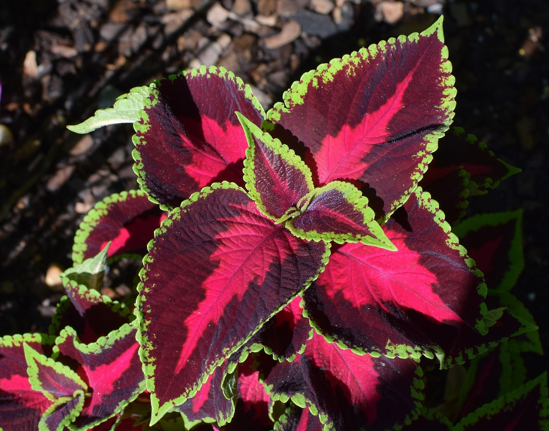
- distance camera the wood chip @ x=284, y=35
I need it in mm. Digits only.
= 529
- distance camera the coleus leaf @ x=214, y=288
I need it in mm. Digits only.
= 276
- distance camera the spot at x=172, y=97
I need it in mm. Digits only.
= 295
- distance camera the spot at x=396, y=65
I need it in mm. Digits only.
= 282
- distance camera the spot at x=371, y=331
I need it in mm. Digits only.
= 281
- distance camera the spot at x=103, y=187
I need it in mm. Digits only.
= 502
